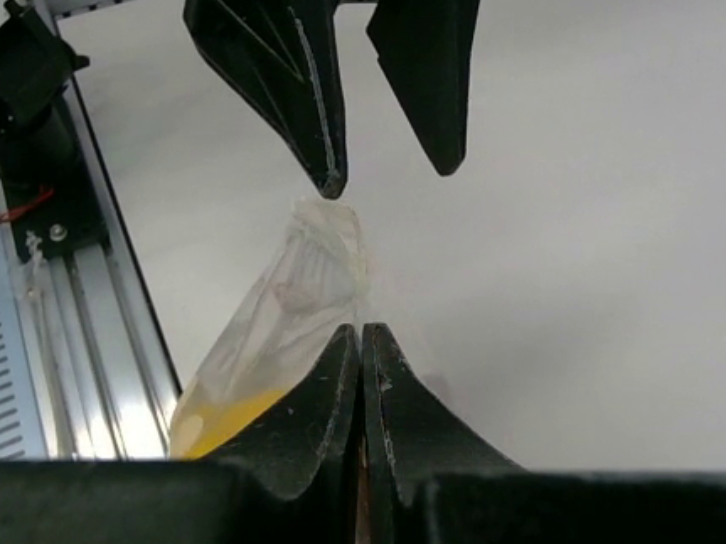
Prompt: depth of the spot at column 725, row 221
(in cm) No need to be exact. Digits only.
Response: 54

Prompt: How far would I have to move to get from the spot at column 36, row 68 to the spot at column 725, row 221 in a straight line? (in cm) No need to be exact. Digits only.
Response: 56

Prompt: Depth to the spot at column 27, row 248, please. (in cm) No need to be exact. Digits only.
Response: 53

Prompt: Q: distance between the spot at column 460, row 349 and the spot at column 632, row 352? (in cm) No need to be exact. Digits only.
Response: 12

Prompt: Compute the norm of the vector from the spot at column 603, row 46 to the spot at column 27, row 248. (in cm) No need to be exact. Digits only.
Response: 58

